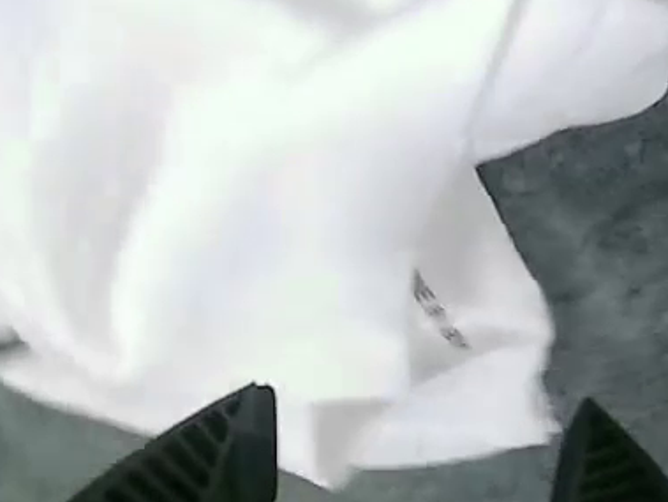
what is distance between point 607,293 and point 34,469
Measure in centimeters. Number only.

15.6

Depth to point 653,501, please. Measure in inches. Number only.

3.8

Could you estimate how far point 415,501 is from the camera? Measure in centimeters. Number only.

21.5

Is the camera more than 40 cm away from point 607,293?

No

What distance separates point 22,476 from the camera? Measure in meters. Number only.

0.214

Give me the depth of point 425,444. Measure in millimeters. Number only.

204

